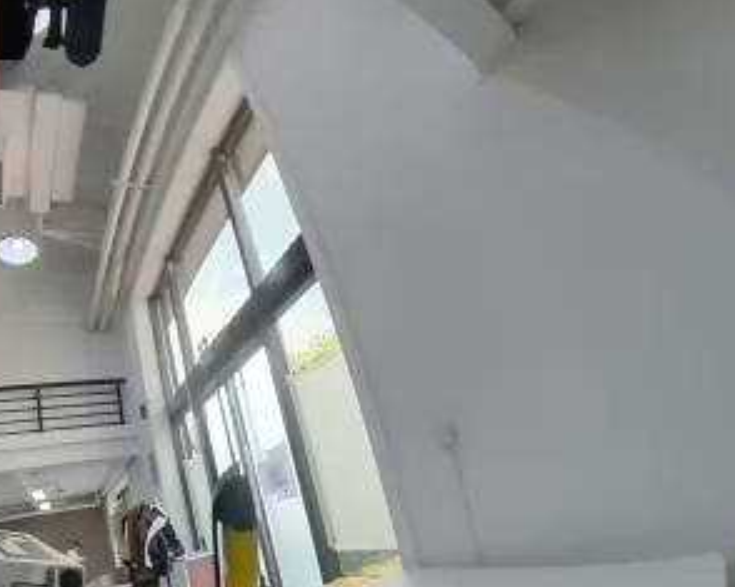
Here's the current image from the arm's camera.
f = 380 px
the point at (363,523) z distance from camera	216 cm
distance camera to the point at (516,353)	136 cm
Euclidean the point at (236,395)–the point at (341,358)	143 cm
